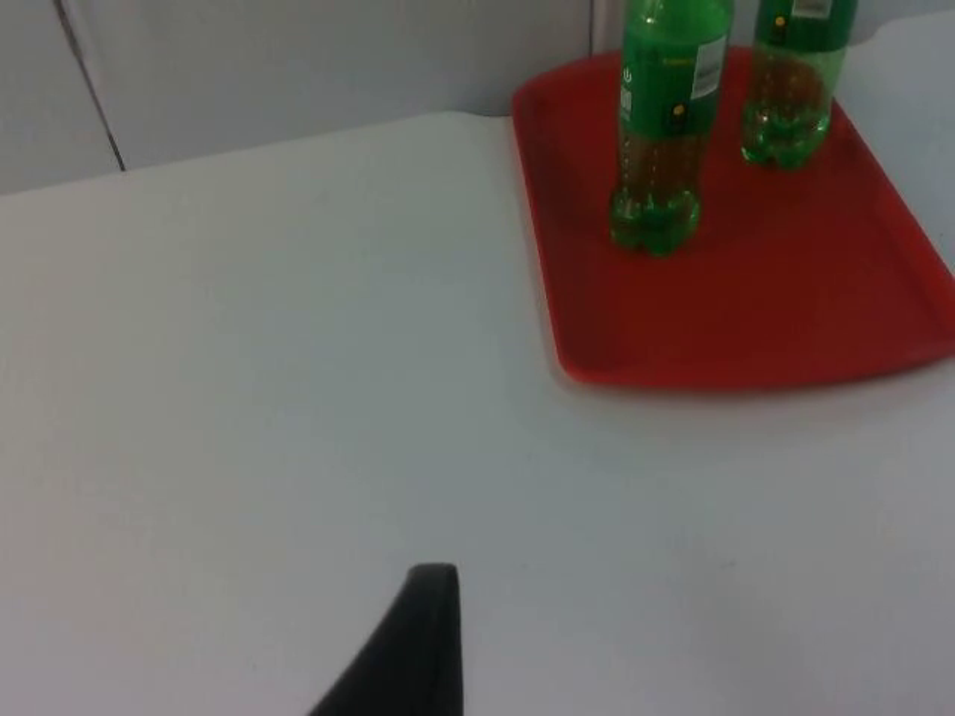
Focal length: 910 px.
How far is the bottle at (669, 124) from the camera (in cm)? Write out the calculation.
Actual size ≈ 5.5 cm
Endpoints: (619, 120), (710, 129)
Apparent size = √((710 - 619)² + (129 - 120)²) = 91 px
Depth = focal length × actual size / apparent size = 910 × 5.5 / 91 = 55.0 cm
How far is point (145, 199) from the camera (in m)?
0.710
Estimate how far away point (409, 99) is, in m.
0.762
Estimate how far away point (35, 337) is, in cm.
60.6
